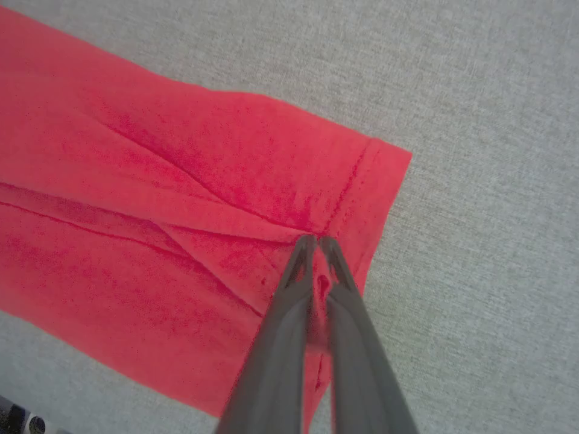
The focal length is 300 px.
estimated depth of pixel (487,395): 12.4 cm
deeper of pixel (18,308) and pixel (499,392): pixel (18,308)
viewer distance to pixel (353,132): 13.1 cm
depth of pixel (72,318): 14.2 cm
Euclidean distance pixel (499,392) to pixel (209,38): 20.9 cm
